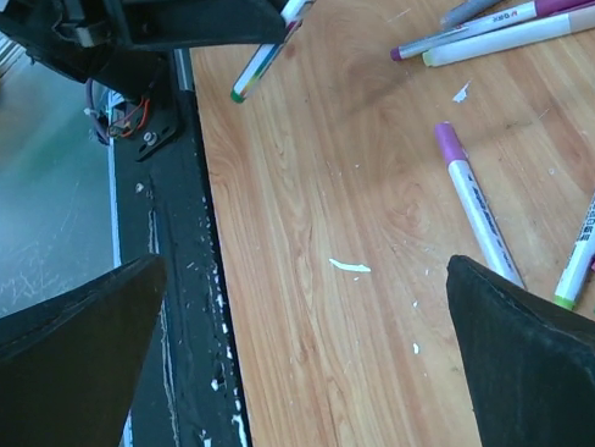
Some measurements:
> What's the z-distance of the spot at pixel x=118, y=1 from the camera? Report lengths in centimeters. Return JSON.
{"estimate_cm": 22.5}
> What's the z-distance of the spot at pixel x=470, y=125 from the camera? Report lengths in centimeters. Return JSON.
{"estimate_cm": 29.8}
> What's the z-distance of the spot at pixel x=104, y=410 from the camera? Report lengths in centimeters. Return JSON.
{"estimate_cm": 11.5}
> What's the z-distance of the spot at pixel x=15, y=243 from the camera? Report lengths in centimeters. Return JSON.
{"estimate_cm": 62.9}
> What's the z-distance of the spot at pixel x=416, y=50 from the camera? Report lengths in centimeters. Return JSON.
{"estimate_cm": 32.8}
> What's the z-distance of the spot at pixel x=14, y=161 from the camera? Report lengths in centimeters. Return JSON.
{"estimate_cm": 70.4}
